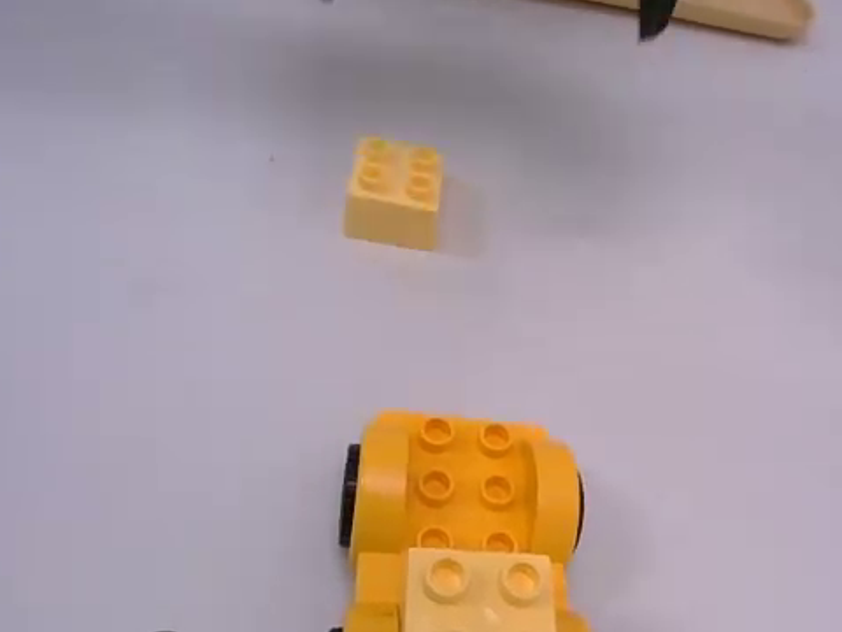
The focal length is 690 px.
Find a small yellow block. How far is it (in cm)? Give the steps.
Pixel: (393, 188)
Edge pixels: (348, 184), (439, 200)
Size in pixels = sqrt((439 - 348)^2 + (200 - 184)^2) = 92 px
Actual size ≈ 3.2 cm
Depth = focal length * actual size / size in pixels = 690 * 3.2 / 92 = 24.0 cm
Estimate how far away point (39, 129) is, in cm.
24.3
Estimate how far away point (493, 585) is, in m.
0.147
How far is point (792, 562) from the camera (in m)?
0.218
